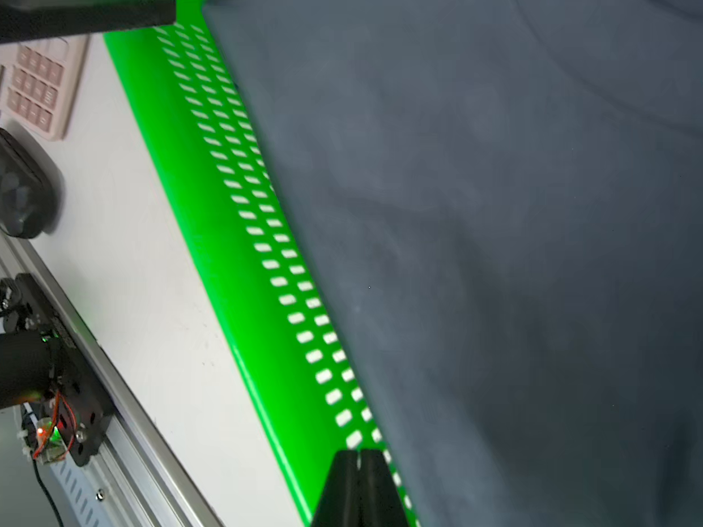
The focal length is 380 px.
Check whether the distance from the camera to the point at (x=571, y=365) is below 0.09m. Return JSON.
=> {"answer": false}
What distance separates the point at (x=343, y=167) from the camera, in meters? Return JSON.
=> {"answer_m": 0.166}
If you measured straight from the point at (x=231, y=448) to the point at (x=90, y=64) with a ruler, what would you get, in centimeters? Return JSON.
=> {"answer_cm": 33.9}
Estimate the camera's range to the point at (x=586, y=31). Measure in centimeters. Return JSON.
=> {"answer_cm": 13.3}
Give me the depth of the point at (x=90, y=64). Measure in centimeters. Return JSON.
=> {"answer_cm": 34.5}
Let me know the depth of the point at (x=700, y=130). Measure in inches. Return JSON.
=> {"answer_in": 4.8}
